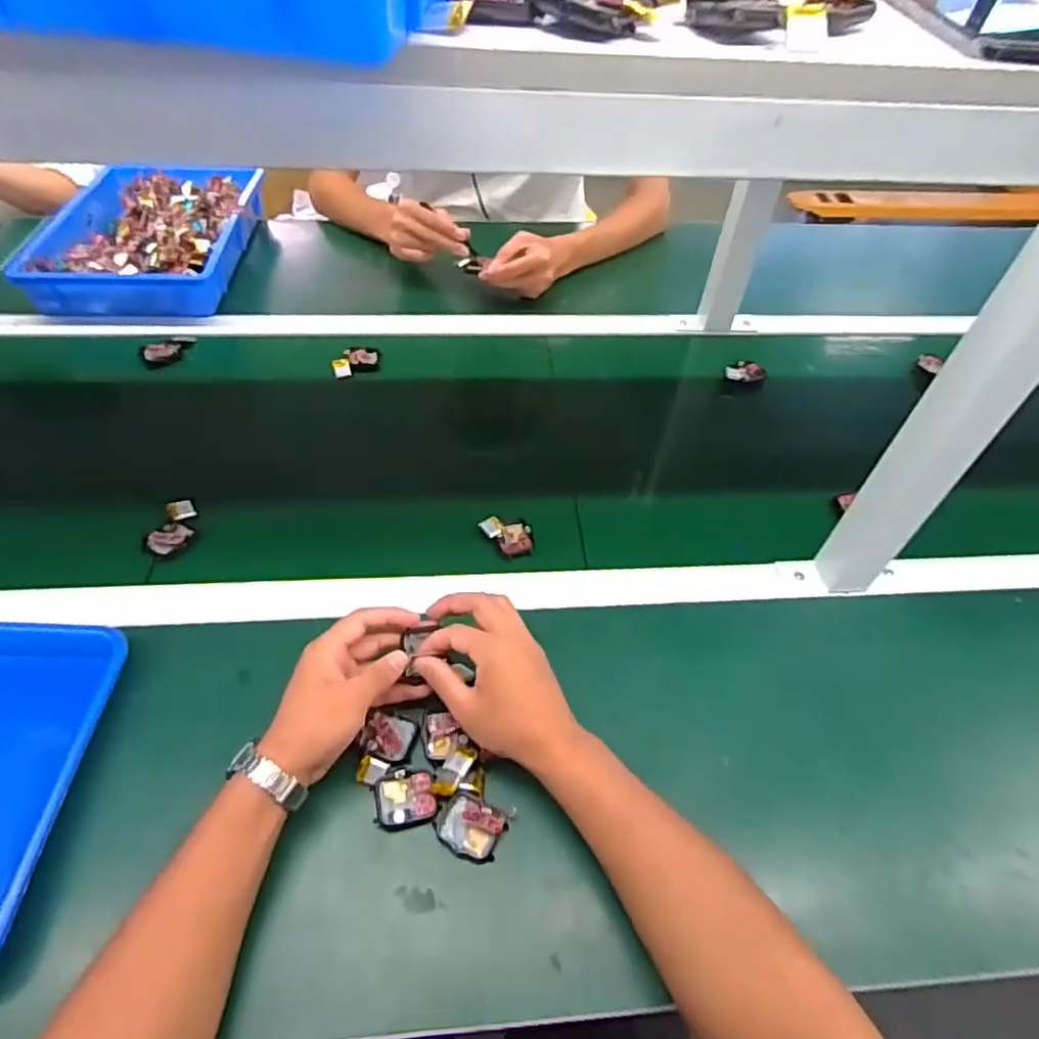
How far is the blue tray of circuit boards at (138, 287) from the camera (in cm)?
94.3
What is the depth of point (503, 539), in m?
0.64
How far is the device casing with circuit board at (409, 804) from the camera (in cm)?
47.7
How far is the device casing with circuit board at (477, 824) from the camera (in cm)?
46.2
